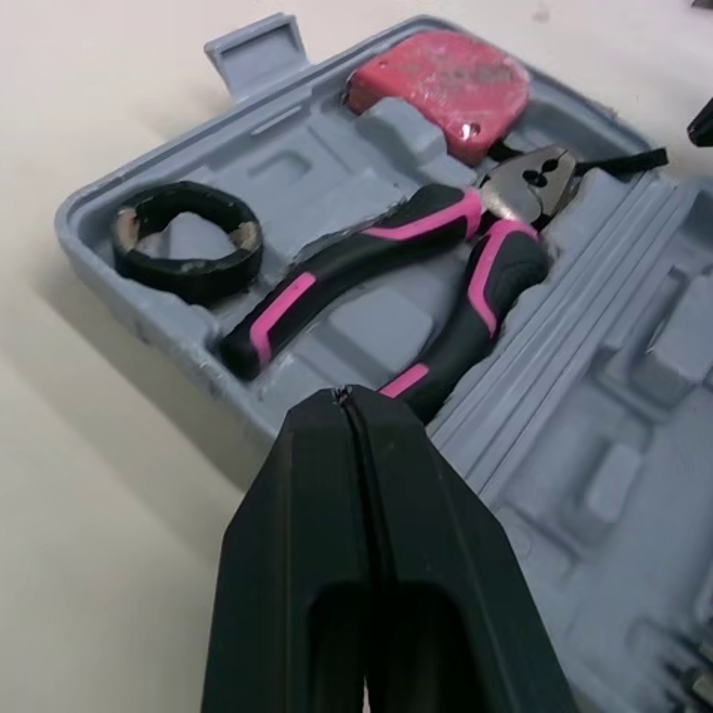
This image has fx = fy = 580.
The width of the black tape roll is 4.4 cm.
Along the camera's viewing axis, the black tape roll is 15.6 cm out.
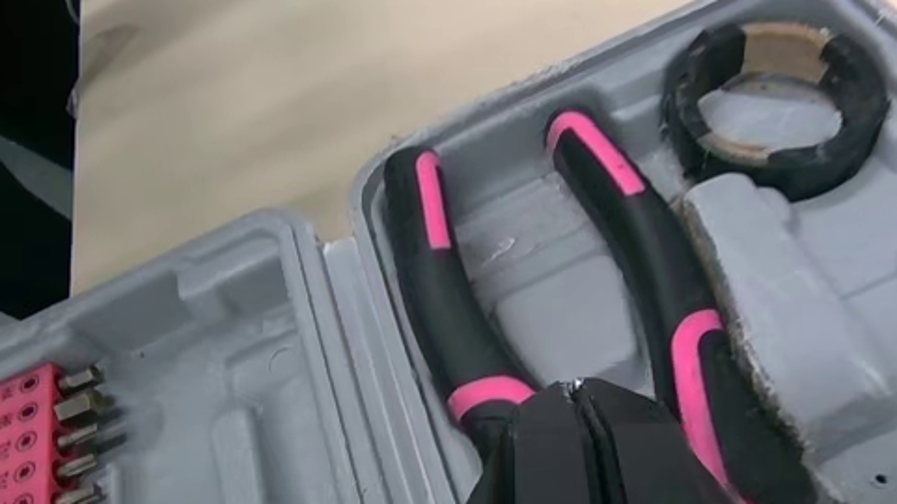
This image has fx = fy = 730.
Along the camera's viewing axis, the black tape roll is 15.9 cm out.
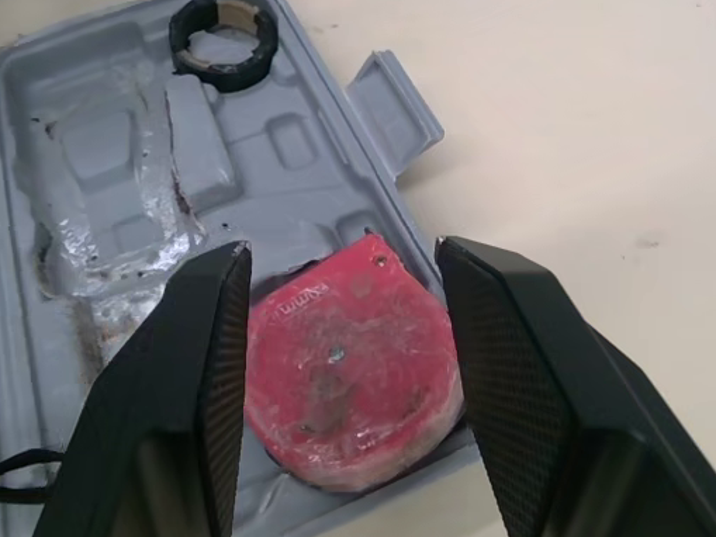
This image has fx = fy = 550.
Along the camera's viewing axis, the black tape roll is 22.9 cm out.
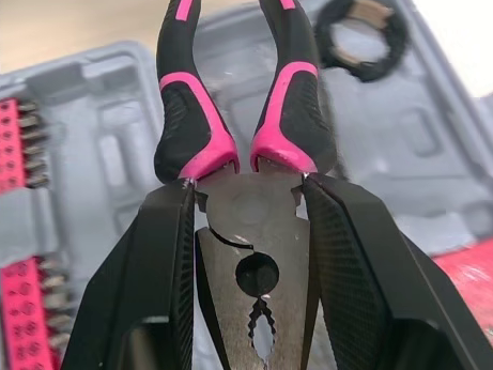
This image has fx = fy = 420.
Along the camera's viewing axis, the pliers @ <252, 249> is 8.8 cm out.
